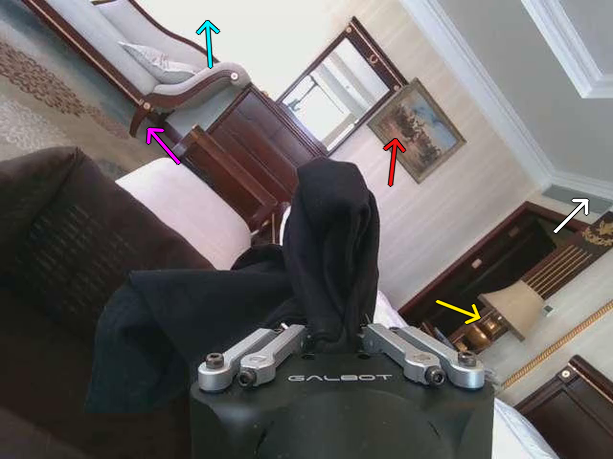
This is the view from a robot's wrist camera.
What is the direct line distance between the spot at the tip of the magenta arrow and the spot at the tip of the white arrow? 3.80 m
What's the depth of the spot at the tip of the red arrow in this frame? 3.57 m
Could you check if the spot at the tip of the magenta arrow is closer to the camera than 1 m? No
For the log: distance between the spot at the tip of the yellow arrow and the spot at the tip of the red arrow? 1.75 m
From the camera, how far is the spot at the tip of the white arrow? 3.32 m
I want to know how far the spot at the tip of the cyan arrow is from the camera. 3.09 m
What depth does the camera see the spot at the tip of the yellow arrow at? 3.01 m
